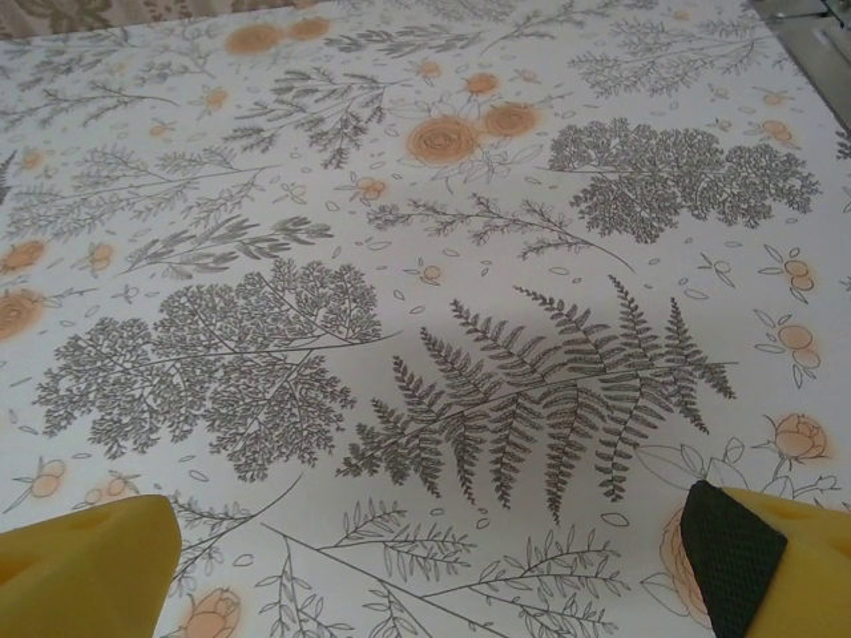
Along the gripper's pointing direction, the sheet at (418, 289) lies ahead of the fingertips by 15.5 cm.
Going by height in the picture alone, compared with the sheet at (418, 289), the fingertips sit lower.
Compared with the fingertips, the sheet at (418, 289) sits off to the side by 0.5 cm to the left.
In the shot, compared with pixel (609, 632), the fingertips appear higher.
